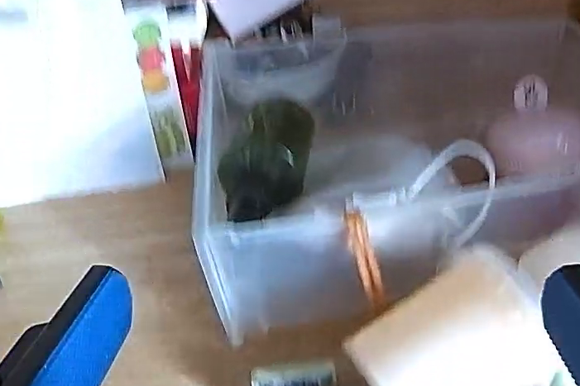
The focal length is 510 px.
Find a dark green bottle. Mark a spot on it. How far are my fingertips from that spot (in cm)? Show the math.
Where the fingertips would meet: at (335, 259), depth ~ 13.1 cm
Dark green bottle: at (268, 155), depth ~ 23.2 cm
Forward = object depth - fingertip depth = 23.2 - 13.1 = 10.1 cm
Right of the fingertips ~ -3.1 cm
Down from the fingertips ~ -2.2 cm
Total distance = sqrt(forward**2 + right**2 + down**2) = sqrt(10.1**2 + (-3.1)**2 + (-2.2)**2) = 10.8 cm
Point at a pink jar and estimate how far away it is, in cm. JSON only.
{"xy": [537, 135], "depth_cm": 26.2}
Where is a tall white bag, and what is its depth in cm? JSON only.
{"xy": [7, 23], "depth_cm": 24.2}
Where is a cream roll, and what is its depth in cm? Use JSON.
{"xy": [446, 354], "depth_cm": 15.7}
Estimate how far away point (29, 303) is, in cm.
23.4
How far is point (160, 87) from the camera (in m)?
0.302
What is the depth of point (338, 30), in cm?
36.4
